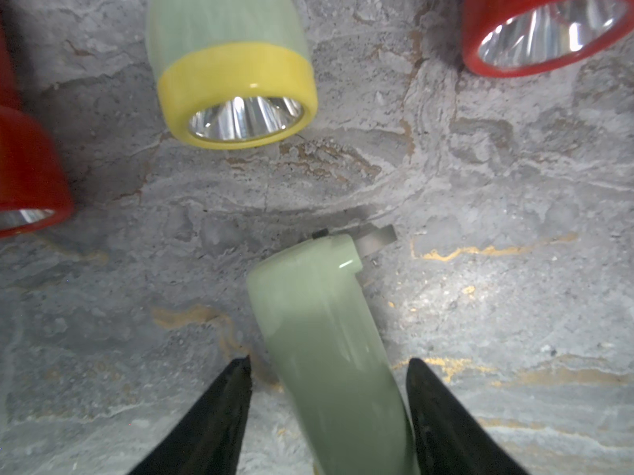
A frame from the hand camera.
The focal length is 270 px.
The photo places the surface at (84,362) at a depth of 12 centimeters.
As the crow flies, the surface at (84,362) to the surface at (449,349) is 16 centimeters.
In this image, the depth of the surface at (312,194) is roughly 11 centimeters.
